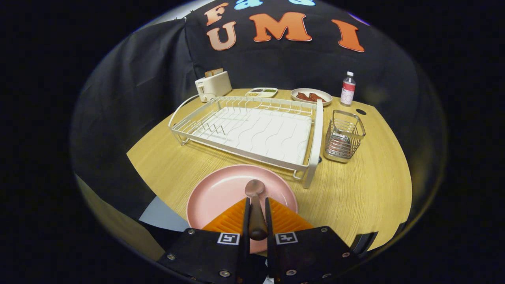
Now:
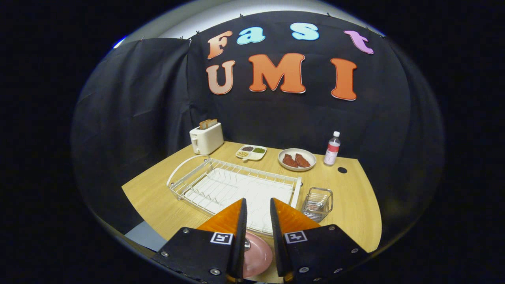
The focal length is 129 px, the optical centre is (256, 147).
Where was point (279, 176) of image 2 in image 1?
[295, 103]
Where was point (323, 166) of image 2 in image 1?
[340, 105]
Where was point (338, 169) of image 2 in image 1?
[357, 110]
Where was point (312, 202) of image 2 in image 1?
[336, 134]
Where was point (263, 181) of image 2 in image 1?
[278, 115]
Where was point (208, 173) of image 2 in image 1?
[216, 112]
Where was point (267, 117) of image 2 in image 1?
[276, 63]
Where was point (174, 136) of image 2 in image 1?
[181, 94]
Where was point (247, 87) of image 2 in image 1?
[251, 39]
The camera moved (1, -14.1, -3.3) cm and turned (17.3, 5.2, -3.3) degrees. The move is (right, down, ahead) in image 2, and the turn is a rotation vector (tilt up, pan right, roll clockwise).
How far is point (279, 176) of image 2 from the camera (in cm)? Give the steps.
Match in image 1: (295, 103)
Lens distortion: too large to triangulate
Depth: about 42.9 cm
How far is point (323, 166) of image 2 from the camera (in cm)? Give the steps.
Match in image 1: (340, 105)
Lens distortion: too large to triangulate
Depth: about 58.1 cm
